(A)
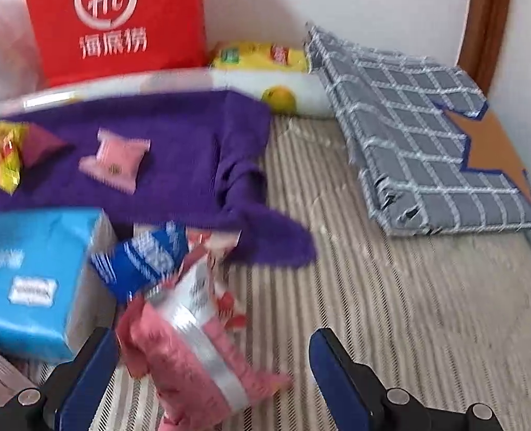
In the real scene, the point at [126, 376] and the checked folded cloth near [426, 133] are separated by 36.0 cm, point to point.
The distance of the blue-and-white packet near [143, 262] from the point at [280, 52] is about 40.3 cm.
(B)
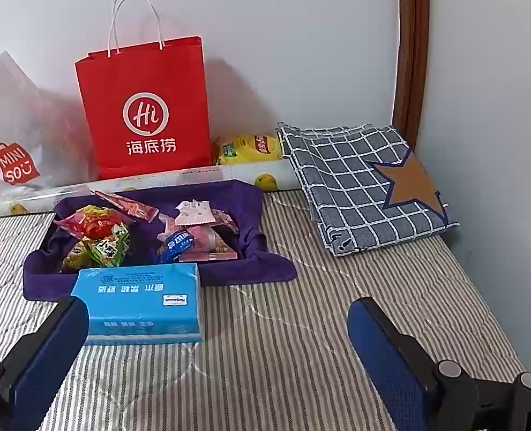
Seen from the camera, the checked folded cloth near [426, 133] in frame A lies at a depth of 31.8 cm.
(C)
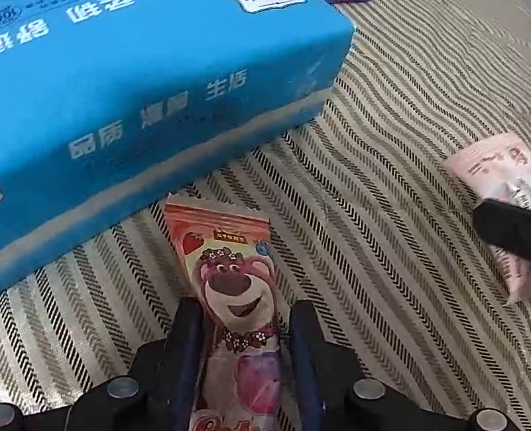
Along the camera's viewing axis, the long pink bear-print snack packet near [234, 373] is 9.8 cm out.
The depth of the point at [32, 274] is 12.3 cm.
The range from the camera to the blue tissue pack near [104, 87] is 9.5 cm.
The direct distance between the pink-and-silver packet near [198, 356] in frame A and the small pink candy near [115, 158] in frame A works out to 20.0 cm.
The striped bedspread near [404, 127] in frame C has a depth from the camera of 19.1 cm.
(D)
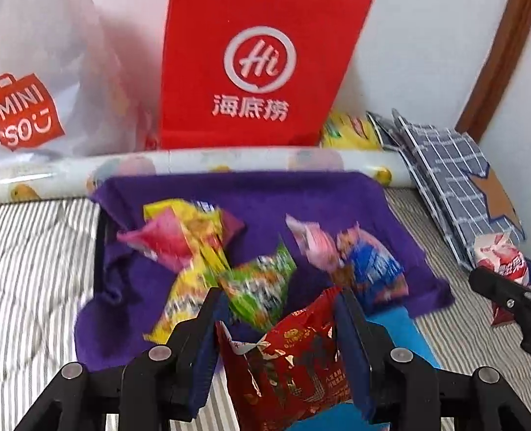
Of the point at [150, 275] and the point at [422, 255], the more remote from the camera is the point at [422, 255].
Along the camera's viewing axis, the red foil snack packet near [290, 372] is 9.7 cm out.
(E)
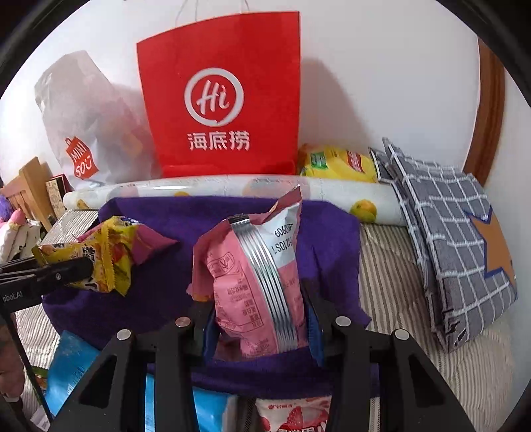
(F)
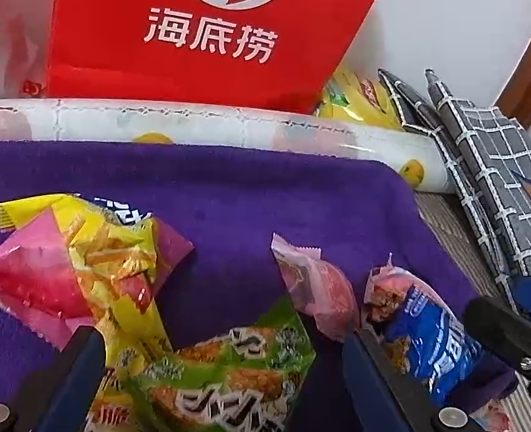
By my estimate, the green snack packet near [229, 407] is 11.8 cm from the camera.
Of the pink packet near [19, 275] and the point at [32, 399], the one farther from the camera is the pink packet near [19, 275].
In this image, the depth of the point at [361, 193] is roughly 32.5 cm.
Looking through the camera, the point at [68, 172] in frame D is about 28.6 cm away.
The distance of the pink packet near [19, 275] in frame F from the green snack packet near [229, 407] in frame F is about 8.9 cm.
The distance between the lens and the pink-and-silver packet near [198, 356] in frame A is 11.7 cm.
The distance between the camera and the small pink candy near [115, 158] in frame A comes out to 25.2 cm.
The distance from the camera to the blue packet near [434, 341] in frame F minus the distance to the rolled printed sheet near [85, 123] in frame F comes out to -4.9 cm.
